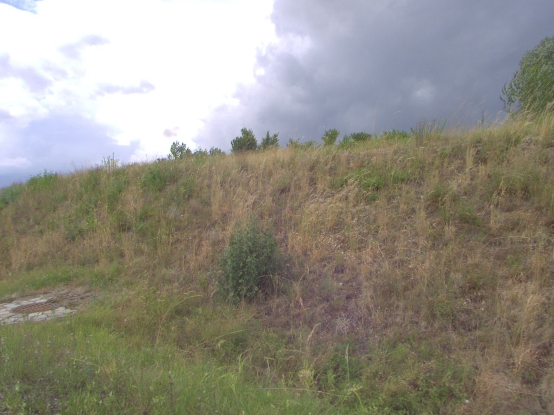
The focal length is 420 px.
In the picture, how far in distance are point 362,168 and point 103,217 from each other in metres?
7.23

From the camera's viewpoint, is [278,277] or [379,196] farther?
[379,196]

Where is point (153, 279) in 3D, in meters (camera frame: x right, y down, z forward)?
(-2.29, 1.29, 7.70)

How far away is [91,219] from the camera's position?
11044 mm

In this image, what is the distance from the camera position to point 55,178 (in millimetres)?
17001

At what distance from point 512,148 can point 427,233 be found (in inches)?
104

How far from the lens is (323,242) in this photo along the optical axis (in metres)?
7.08

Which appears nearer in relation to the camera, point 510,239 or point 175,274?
point 510,239

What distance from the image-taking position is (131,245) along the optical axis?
908cm

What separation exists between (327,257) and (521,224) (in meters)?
2.87

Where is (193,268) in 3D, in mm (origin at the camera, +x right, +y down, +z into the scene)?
(-1535, 1078, 7625)

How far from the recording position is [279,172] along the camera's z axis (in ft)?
32.0

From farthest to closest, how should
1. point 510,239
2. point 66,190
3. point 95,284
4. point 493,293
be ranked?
1. point 66,190
2. point 95,284
3. point 510,239
4. point 493,293

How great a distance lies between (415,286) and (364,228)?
1751mm

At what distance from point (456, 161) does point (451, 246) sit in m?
2.58

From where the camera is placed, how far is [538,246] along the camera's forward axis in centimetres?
564

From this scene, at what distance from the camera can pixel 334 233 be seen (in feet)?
24.3

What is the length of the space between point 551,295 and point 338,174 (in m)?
4.79

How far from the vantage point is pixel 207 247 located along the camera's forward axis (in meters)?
8.11

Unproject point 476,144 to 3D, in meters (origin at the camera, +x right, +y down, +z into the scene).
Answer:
(3.99, -1.21, 8.42)

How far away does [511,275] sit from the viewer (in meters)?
5.38

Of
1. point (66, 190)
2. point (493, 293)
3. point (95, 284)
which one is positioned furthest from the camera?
point (66, 190)

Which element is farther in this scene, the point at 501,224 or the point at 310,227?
the point at 310,227
